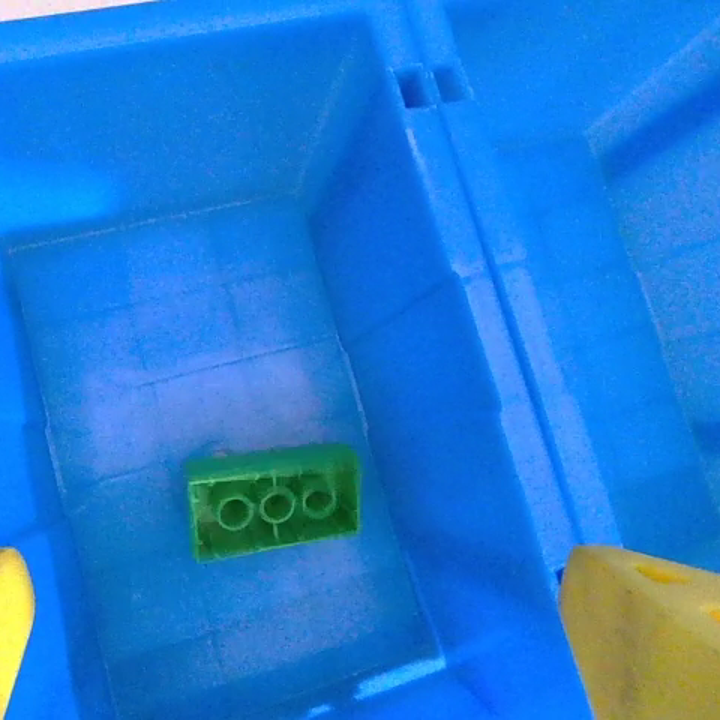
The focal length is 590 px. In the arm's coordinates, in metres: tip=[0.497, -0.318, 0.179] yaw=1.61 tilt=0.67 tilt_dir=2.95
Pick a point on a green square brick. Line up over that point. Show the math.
Green square brick: at (273, 498)
Going straight down, the gripper lands at: (236, 523)
Error right in the picture ≈ 0.014 m
Error up in the picture ≈ 0.008 m
Picture right, in the arm's axes = (cos(yaw), sin(yaw)) = (cos(1.61), sin(1.61)) = (-0.039, 0.999)
Picture up, in the arm's axes = (-sin(yaw), cos(yaw)) = (-0.999, -0.039)
Move = error right × picture right + error up × picture up = 0.014 × (-0.039, 0.999) + 0.008 × (-0.999, -0.039) = (-0.009, 0.014) m
New position = tip + move = (0.497, -0.318) + (-0.009, 0.014) = (0.488, -0.304) m
Distance to move = √((-0.009)² + 0.014²) = 0.017 m
Lined up to begin with (within 0.02 m)? 0.017 < 0.02, so yes
